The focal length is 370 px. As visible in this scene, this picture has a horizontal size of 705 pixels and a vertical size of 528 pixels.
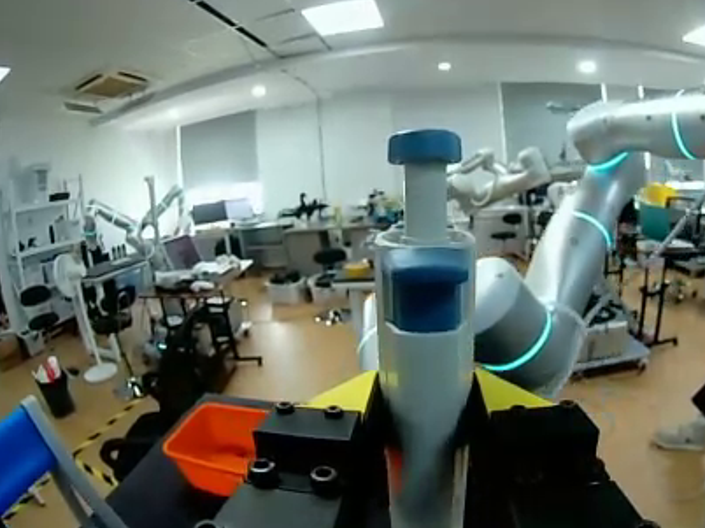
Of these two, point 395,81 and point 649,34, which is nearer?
point 649,34

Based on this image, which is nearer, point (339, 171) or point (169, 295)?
point (169, 295)

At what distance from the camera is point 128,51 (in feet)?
8.27

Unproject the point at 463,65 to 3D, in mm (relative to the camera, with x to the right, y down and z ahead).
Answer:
(1245, -2347, 3813)

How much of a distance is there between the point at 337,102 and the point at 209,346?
3.81 metres

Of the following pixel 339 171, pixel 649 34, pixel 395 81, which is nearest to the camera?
pixel 649 34

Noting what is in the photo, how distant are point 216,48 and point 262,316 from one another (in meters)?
2.63

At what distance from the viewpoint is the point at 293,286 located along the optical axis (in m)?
3.83

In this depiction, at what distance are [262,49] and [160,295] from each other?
8.656 feet

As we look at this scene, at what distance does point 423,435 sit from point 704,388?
67.72 inches

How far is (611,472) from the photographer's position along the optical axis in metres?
1.08

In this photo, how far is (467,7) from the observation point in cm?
245.6

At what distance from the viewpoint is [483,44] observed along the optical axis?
120.92 inches

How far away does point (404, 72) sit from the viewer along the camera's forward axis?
13.509 ft

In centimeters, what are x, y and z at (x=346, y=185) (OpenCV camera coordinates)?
(-10.1, -111.4, 523.0)

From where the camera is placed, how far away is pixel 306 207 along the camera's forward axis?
461.5 centimetres

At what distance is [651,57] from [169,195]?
5315 mm

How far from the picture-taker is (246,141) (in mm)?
5367

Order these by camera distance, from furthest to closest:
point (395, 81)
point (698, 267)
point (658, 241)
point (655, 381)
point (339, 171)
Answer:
point (339, 171) > point (395, 81) > point (698, 267) > point (658, 241) > point (655, 381)

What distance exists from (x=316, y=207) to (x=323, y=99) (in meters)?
1.68

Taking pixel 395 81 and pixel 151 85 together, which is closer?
pixel 151 85

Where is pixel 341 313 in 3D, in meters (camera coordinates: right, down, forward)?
(-0.112, 0.460, 3.481)

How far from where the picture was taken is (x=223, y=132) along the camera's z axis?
542.3 centimetres
